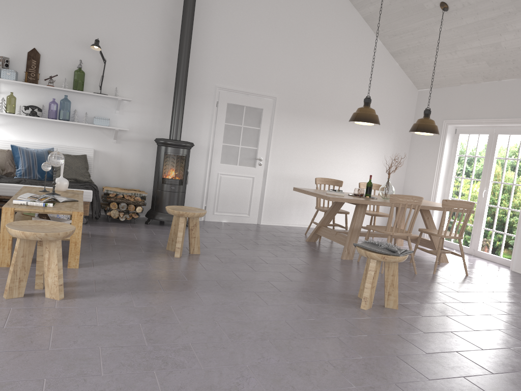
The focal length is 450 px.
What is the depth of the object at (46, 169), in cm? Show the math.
Endpoints: (46, 161), (44, 192)
Real size ≈ 31.9 cm
Apparent size = √((46 - 44)² + (192 - 161)²) = 31 px
Distance from the camera = focal length · real size / apparent size = 450 · 31.9 / 31 = 463.1 cm
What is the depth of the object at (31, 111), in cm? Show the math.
Endpoints: (21, 109), (42, 112)
Real size ≈ 26.5 cm
Apparent size = √((42 - 21)² + (112 - 109)²) = 21 px
Distance from the camera = focal length · real size / apparent size = 450 · 26.5 / 21 = 567.9 cm
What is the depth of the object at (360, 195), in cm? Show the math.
Endpoints: (348, 194), (377, 198)
Real size ≈ 39.7 cm
Apparent size = √((377 - 348)² + (198 - 194)²) = 29 px
Distance from the camera = focal length · real size / apparent size = 450 · 39.7 / 29 = 616.0 cm
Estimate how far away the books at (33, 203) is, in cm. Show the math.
Endpoints: (12, 201), (53, 205)
Real size ≈ 35.0 cm
Apparent size = √((53 - 12)² + (205 - 201)²) = 41 px
Distance from the camera = focal length · real size / apparent size = 450 · 35.0 / 41 = 384.1 cm
